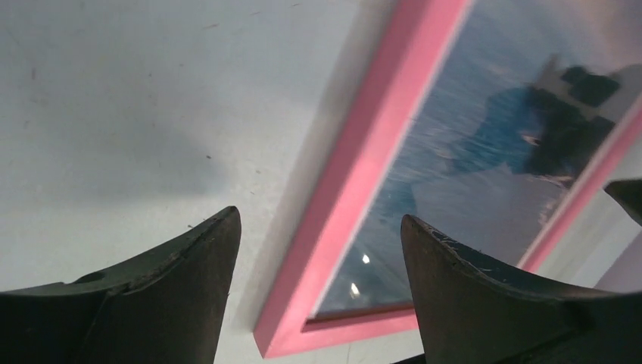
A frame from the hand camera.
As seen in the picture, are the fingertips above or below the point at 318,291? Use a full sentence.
The fingertips appear above the point at 318,291 in the picture.

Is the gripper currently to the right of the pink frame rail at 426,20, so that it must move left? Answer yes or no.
No

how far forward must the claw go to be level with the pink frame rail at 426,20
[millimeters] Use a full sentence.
In the gripper's forward direction, the gap from the tips to the pink frame rail at 426,20 measures 72 mm.

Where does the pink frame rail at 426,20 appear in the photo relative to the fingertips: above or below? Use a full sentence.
In the photo, the pink frame rail at 426,20 is above the fingertips.

